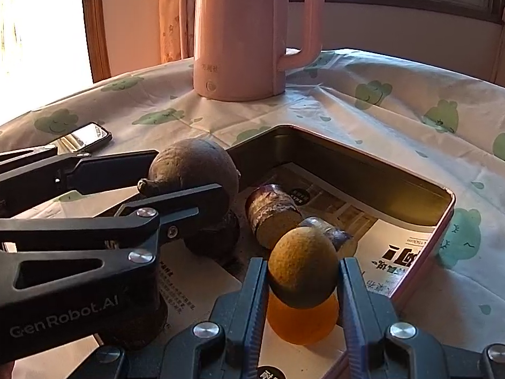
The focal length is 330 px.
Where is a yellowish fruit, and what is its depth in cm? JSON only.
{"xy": [303, 261], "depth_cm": 10.7}
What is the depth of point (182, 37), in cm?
88.8
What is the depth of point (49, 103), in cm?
35.9
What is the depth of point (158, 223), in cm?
10.7
